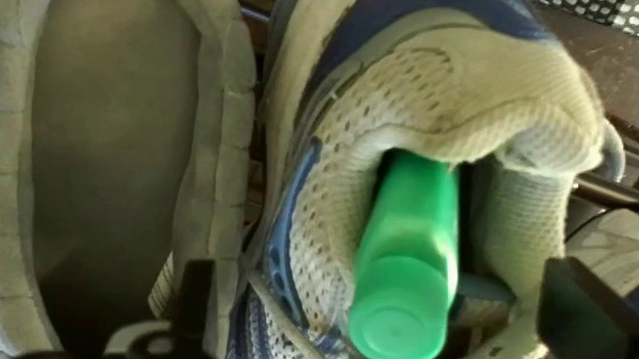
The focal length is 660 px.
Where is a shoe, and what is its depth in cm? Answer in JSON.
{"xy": [419, 67], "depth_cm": 15.8}
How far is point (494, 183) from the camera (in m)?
0.202
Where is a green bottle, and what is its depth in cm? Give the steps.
Location: (408, 248)
Opposite edges: (359, 249), (457, 272)
Size in the image = sqrt((457 - 359)**2 + (272 - 249)**2) = 101 px
Physical size ~ 2.4 cm
Depth = focal length * physical size / size in the image = 660 * 2.4 / 101 = 15.7 cm
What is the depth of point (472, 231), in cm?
21.9
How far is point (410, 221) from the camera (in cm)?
16.1
